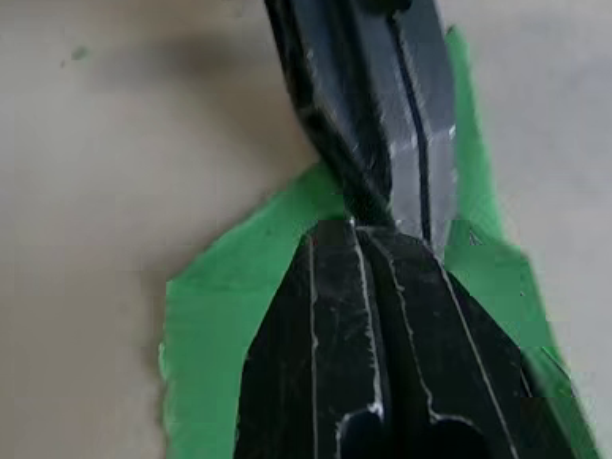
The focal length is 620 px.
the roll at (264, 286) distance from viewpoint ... Not in view
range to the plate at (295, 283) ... Not found
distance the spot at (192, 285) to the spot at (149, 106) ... 4.3 cm
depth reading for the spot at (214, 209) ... 13.3 cm
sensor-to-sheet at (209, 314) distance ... 12.4 cm
